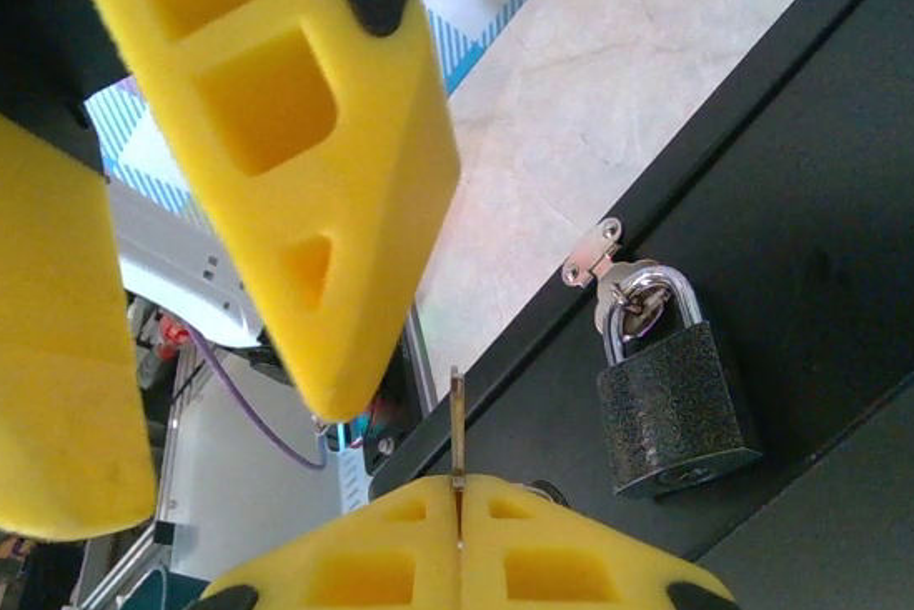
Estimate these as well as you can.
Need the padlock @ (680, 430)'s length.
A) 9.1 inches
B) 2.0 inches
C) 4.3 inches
B
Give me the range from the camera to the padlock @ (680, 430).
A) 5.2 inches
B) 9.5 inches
A
